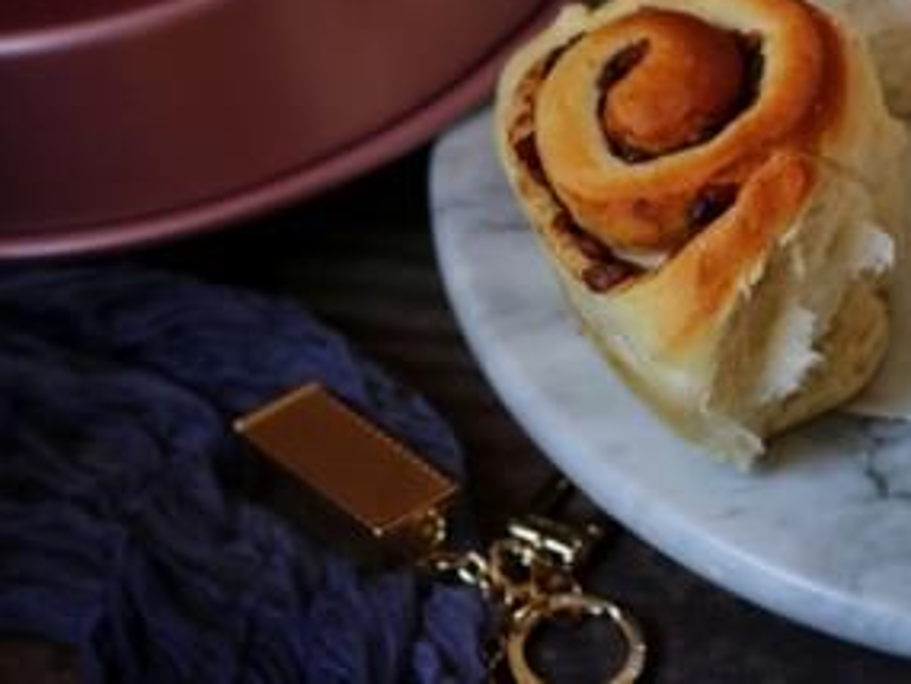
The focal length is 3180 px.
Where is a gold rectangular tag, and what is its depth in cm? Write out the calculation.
Location: (350, 465)
Edges: (263, 407), (439, 522)
Size in the image = √((439 - 263)² + (522 - 407)²) = 210 px
True size ≈ 3.9 cm
Depth = focal length × true size / size in the image = 3180 × 3.9 / 210 = 59.1 cm
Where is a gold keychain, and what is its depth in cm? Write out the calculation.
Location: (420, 525)
Edges: (257, 410), (647, 660)
Size in the image = √((647 - 257)² + (660 - 410)²) = 463 px
True size ≈ 8.6 cm
Depth = focal length × true size / size in the image = 3180 × 8.6 / 463 = 59.1 cm
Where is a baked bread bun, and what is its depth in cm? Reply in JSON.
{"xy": [708, 199], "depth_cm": 55.8}
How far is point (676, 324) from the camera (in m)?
0.549
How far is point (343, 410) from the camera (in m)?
0.609
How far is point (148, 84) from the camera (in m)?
0.639
